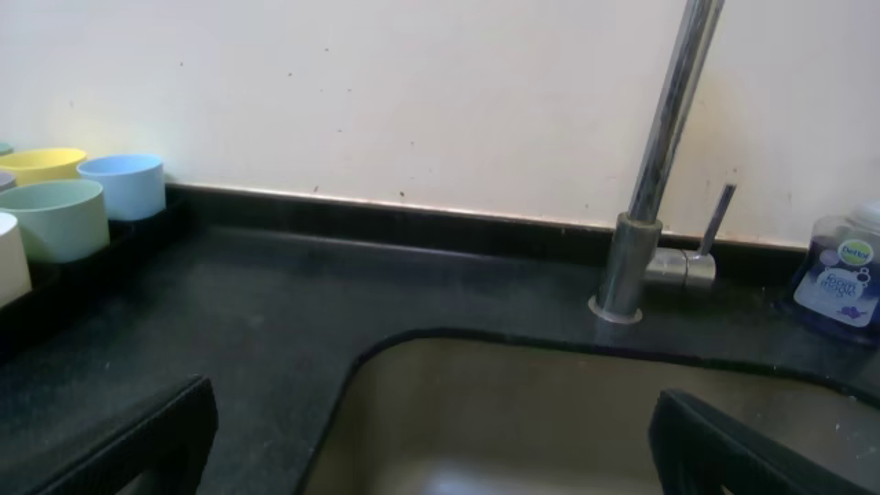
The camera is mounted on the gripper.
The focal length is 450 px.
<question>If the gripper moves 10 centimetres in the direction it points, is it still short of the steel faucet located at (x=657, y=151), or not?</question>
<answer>Yes</answer>
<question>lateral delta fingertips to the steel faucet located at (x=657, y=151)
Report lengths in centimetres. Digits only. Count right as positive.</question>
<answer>16.6</answer>
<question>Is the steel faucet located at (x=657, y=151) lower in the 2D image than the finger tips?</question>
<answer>No</answer>
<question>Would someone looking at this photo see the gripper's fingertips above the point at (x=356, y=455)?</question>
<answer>Yes</answer>
